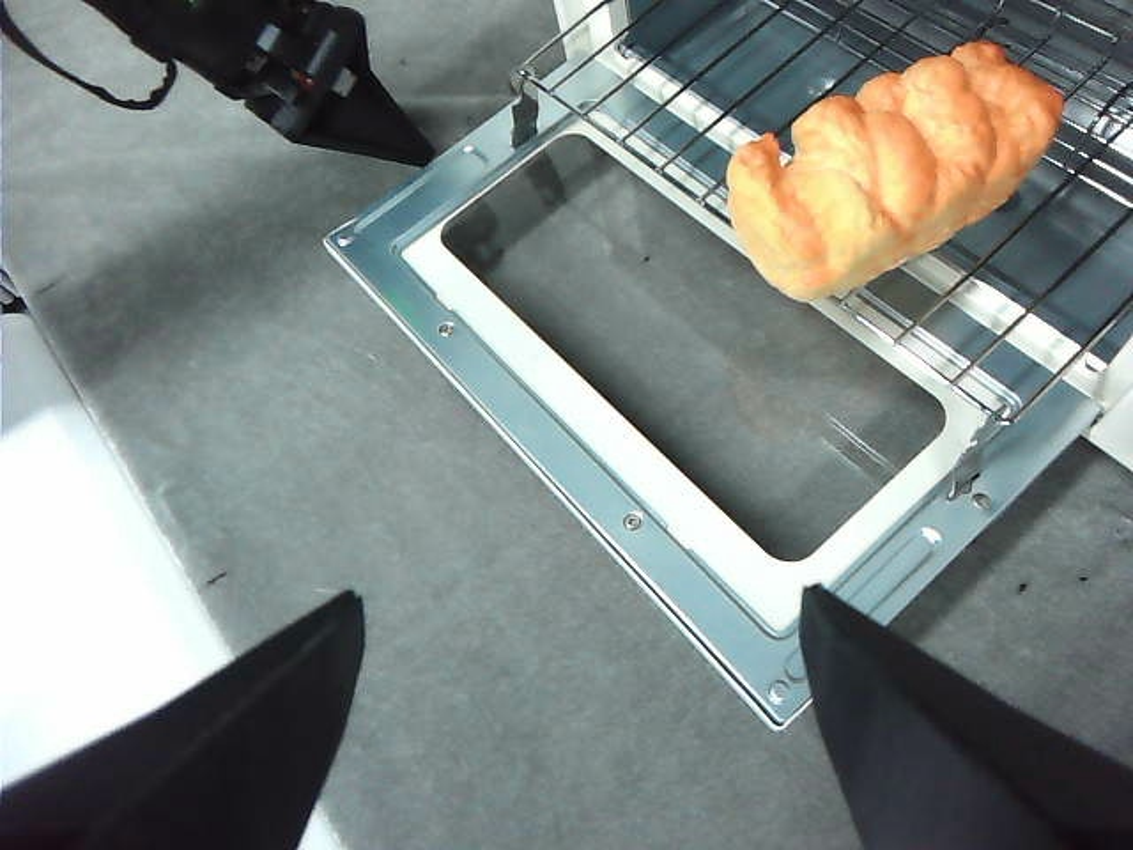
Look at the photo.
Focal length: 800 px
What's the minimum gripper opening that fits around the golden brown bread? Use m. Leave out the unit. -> 0.057
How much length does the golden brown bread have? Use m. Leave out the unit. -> 0.105
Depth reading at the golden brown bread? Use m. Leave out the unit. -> 0.249
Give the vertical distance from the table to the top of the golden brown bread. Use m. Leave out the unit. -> 0.129
